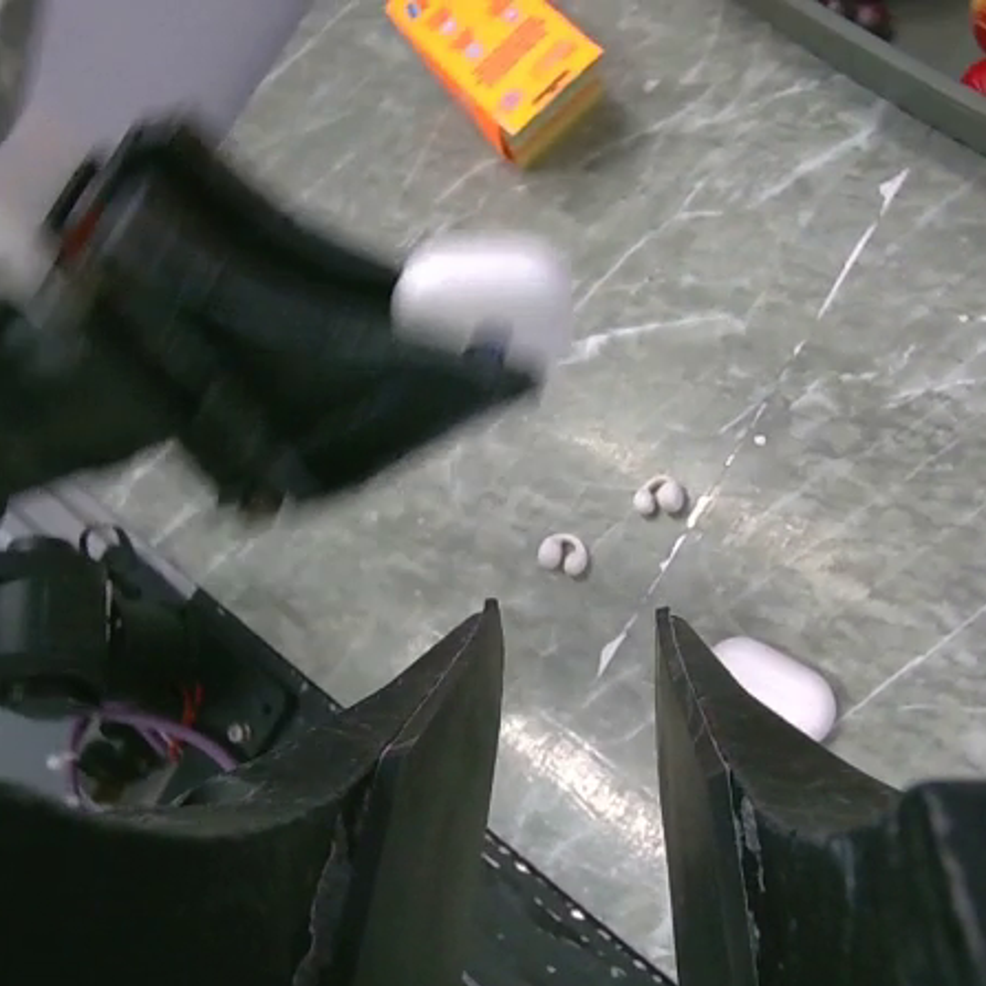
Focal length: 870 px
- what sideways move puts the gripper in line with the tray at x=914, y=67?
A: left 6.1 inches
B: right 6.1 inches
- B
- How much approach distance remains between the fingertips and the tray?
A: 14.5 inches
B: 8.7 inches
C: 5.2 inches
D: 24.2 inches
- A
